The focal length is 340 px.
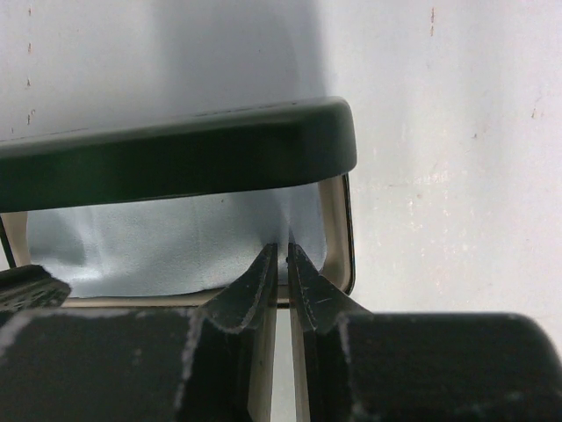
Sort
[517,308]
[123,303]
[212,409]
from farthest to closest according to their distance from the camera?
[123,303] > [517,308] > [212,409]

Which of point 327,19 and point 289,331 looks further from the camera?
point 289,331

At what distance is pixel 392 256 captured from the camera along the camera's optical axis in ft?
0.486

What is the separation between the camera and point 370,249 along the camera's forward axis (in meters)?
0.149

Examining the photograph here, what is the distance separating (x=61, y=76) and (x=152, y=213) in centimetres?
7.2

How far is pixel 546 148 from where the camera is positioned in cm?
12.9

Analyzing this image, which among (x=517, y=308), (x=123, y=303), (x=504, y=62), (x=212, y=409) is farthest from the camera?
(x=123, y=303)

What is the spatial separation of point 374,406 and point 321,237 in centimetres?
11.8

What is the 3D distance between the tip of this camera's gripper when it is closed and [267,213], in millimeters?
18

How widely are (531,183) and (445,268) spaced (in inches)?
1.84

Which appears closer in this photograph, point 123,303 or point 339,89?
point 339,89

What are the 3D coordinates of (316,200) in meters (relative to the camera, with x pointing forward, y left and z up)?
(0.145, -0.013, 0.006)

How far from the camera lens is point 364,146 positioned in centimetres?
13.9

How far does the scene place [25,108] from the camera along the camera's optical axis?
0.159 m

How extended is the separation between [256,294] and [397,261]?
0.080 metres

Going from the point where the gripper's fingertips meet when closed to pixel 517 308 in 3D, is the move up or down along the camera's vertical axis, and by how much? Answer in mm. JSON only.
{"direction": "down", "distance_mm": 24}

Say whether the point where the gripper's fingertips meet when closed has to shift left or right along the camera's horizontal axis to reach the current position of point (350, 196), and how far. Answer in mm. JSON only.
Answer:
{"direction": "right", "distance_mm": 29}

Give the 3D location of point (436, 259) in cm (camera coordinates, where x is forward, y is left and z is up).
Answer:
(14.5, -6.5, -2.0)

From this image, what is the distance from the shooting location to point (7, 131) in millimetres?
163

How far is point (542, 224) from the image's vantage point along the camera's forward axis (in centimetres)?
13.5

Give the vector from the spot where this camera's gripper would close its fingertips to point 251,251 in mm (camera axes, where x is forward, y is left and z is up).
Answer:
(7, 14, 0)

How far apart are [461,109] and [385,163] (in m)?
0.034

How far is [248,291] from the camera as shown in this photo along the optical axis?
93mm

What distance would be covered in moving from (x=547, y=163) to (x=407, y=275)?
69 millimetres

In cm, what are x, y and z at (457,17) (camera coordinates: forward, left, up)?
(12.3, -6.2, 7.1)

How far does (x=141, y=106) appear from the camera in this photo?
15.0 centimetres
